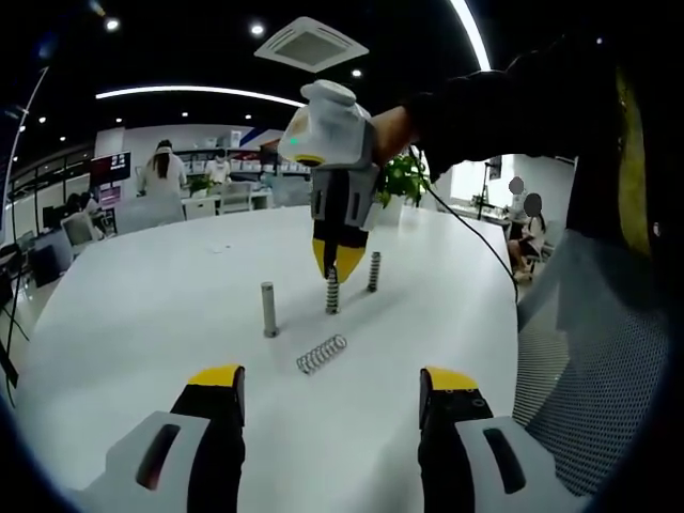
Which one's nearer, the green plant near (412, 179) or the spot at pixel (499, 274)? The spot at pixel (499, 274).
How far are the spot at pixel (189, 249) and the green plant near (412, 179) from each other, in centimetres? About 82.4 cm.
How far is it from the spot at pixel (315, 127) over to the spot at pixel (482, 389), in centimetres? About 26.6 cm.
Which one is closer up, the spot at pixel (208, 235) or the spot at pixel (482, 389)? The spot at pixel (482, 389).
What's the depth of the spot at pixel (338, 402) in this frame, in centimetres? About 15.1 cm.
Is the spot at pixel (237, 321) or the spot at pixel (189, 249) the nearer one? The spot at pixel (237, 321).
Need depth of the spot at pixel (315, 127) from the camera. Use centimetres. About 15.4 cm.
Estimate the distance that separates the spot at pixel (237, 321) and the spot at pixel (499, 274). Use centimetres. About 53.6 cm.
